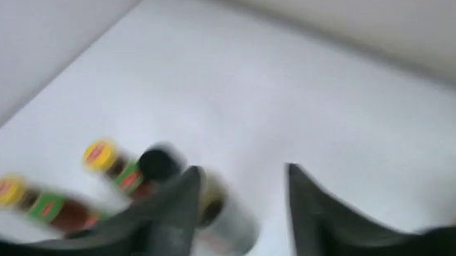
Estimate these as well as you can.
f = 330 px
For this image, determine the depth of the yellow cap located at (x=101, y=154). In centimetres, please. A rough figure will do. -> In this image, the depth of the yellow cap located at (x=101, y=154) is roughly 33 cm.
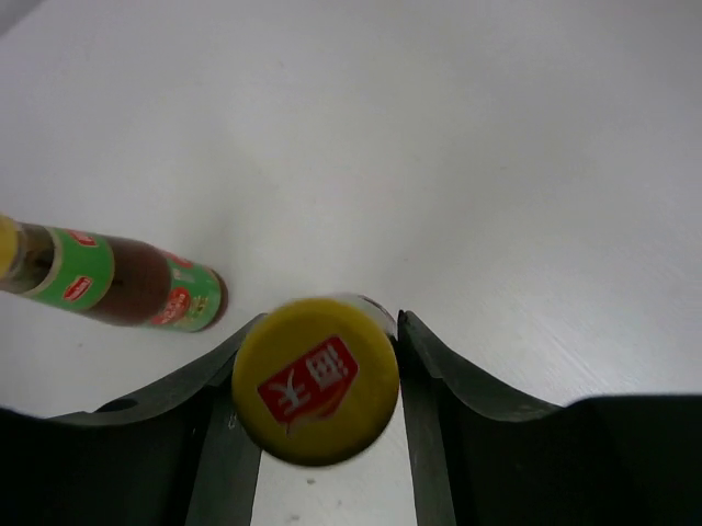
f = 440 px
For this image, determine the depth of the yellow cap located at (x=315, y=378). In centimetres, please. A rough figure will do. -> In this image, the depth of the yellow cap located at (x=315, y=378) is roughly 8 cm.
